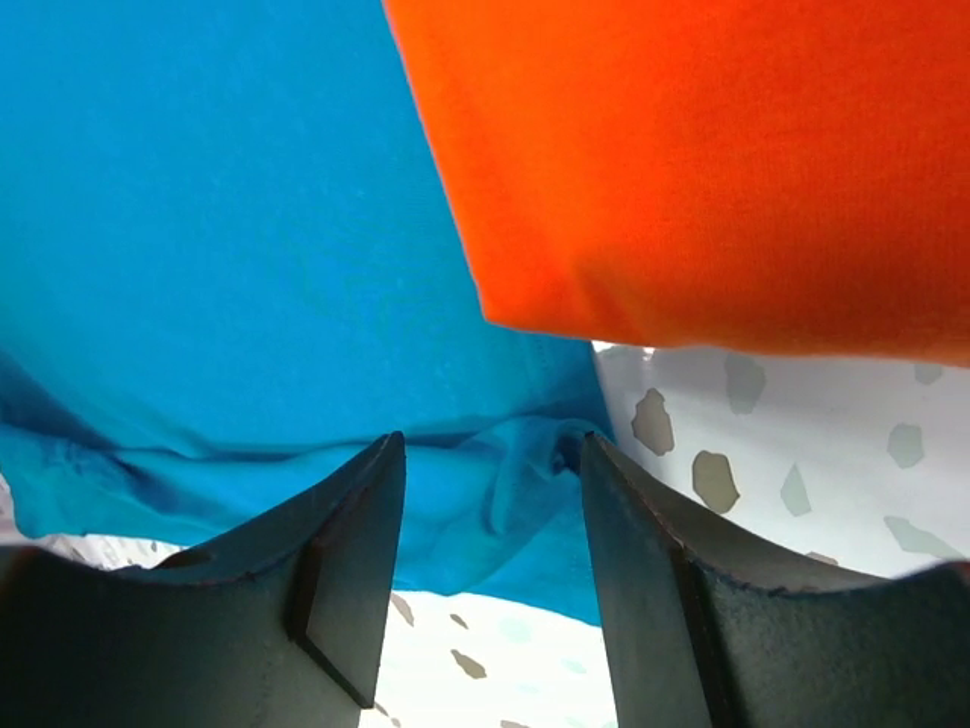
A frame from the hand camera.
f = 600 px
### gripper to the cloth at (237, 291): go left or go right?
(a) right (b) left
(b) left

### Tell me the along-axis distance from the gripper's tips to the cloth at (237, 291).
(a) 0.515 metres (b) 0.297 metres (c) 0.099 metres (d) 0.172 metres
(c) 0.099 metres

